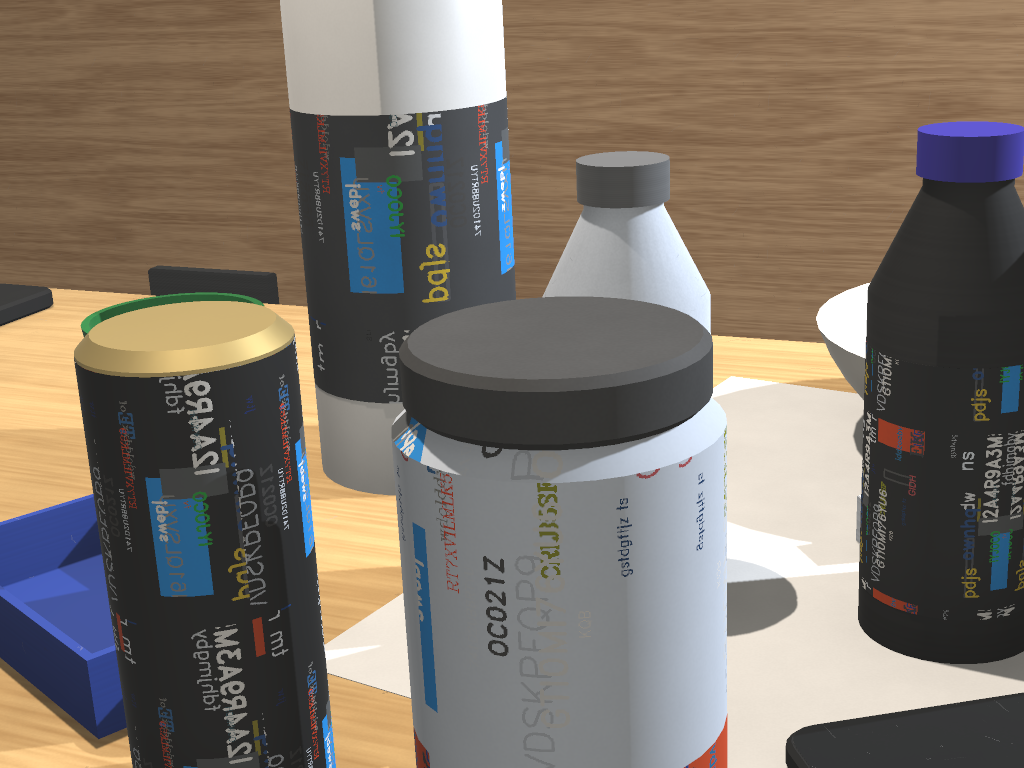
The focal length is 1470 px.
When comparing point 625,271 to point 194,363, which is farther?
point 625,271

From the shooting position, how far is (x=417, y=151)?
0.56 m

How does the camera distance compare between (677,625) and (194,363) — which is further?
(194,363)

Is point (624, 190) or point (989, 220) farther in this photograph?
point (624, 190)

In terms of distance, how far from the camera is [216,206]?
11.099 feet

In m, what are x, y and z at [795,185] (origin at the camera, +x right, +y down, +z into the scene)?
(0.555, -0.389, 2.876)

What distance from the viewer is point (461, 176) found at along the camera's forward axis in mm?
569

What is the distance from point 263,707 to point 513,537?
105mm

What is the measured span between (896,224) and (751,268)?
0.981 feet

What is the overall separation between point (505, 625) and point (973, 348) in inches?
7.35

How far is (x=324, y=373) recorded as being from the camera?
60.5cm

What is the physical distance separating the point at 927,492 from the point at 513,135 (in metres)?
2.68

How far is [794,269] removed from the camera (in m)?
2.93

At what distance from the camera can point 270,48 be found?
10.524 ft

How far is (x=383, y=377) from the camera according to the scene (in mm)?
587

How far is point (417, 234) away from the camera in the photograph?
0.57 meters

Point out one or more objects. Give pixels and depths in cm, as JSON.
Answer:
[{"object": "jar", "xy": [563, 536], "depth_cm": 29.4}]

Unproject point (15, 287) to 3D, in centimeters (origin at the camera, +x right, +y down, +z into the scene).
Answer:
(-31.6, -6.1, 93.5)
